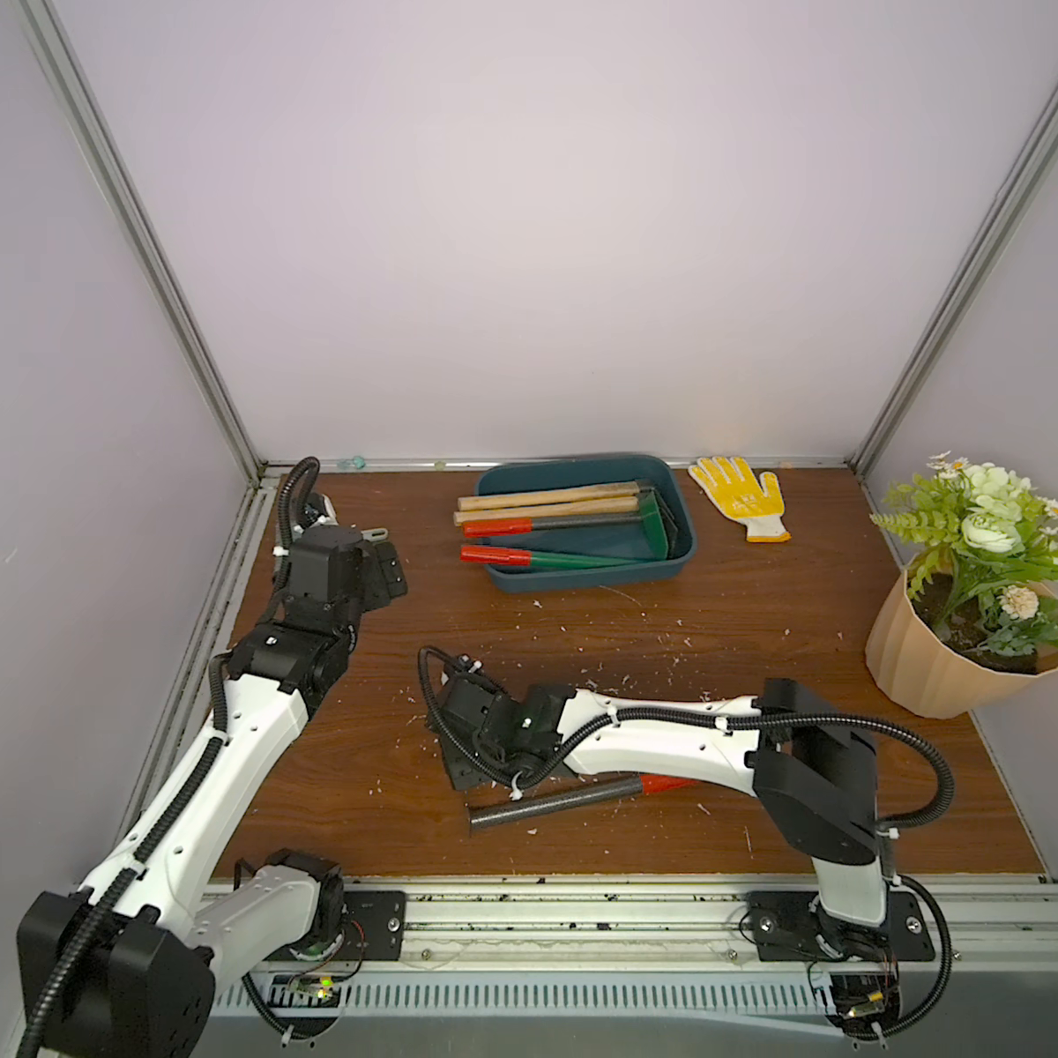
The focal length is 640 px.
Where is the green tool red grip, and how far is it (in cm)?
(655, 536), 105.3 cm
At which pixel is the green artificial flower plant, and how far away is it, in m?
(987, 553), 0.738 m
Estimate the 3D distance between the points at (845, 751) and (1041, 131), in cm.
83.8
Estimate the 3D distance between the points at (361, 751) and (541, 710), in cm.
39.8
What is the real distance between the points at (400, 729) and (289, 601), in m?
0.39
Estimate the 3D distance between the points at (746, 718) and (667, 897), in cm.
42.1
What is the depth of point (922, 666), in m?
0.81
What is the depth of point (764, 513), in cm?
114.5
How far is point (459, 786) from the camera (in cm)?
72.2
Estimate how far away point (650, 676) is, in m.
0.96
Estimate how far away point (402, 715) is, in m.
0.92
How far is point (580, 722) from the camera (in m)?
0.57
